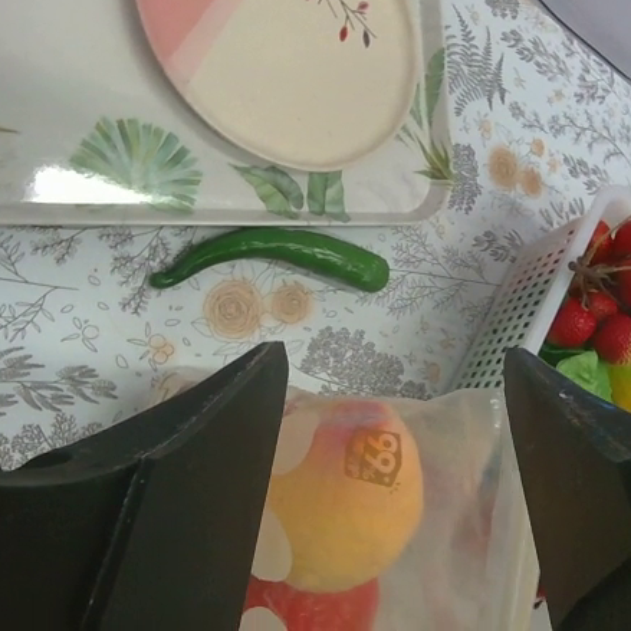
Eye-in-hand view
Which of the tray at (72, 131) and the plate at (286, 40) has the smaller distance to the fingertips?
The tray

